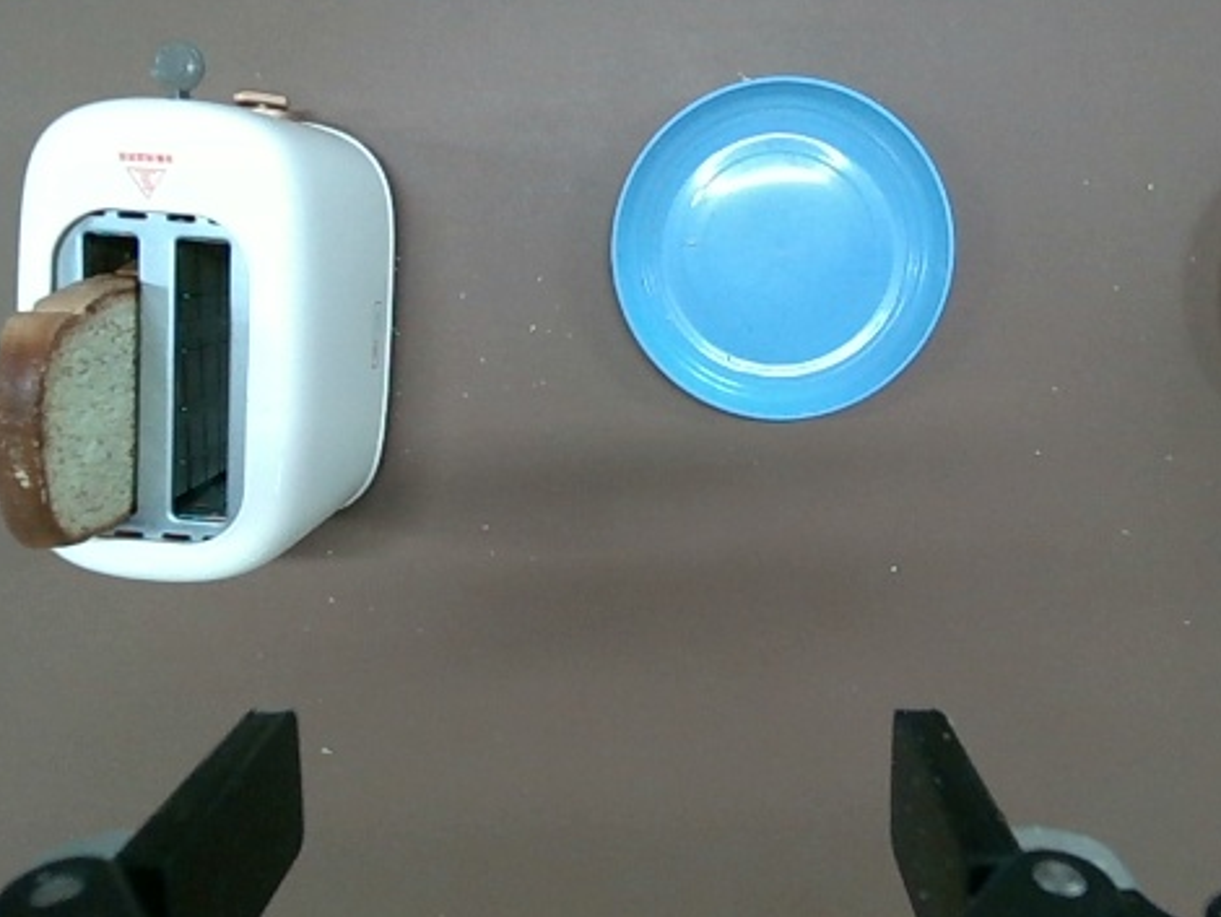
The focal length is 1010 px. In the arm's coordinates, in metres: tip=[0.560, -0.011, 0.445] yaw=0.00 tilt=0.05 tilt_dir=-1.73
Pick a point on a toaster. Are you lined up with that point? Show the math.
Toaster: at (248, 211)
Where the gripper would land: (653, 355)
Offset right in the picture: about -0.175 m
Offset up in the picture: about 0.087 m
Picture right, in the arm's axes = (cos(yaw), sin(yaw)) = (cos(0.00), sin(0.00)) = (1.000, 0.000)
Picture up, in the arm's axes = (-sin(yaw), cos(yaw)) = (0.000, 1.000)
Move = offset right * picture right + offset up * picture up = -0.175 * (1.000, 0.000) + 0.087 * (0.000, 1.000) = (-0.175, 0.087) m
Goal = tip + move = (0.560, -0.011) + (-0.175, 0.087) = (0.385, 0.076) m
Length of the move = sqrt((-0.175)^2 + 0.087^2) = 0.195 m
Lined up (within 0.02 m)? 0.195 >= 0.02, so no
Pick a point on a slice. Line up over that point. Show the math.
Slice: at (63, 372)
Where the gripper would land: (653, 355)
Offset right in the picture: about -0.229 m
Offset up in the picture: about 0.025 m
Picture right, in the arm's axes = (cos(yaw), sin(yaw)) = (cos(0.00), sin(0.00)) = (1.000, 0.000)
Picture up, in the arm's axes = (-sin(yaw), cos(yaw)) = (0.000, 1.000)
Move = offset right * picture right + offset up * picture up = -0.229 * (1.000, 0.000) + 0.025 * (0.000, 1.000) = (-0.229, 0.025) m
Goal = tip + move = (0.560, -0.011) + (-0.229, 0.025) = (0.331, 0.014) m
Length of the move = sqrt((-0.229)^2 + 0.025^2) = 0.230 m
Already lined up (within 0.02 m)? 0.230 >= 0.02, so no
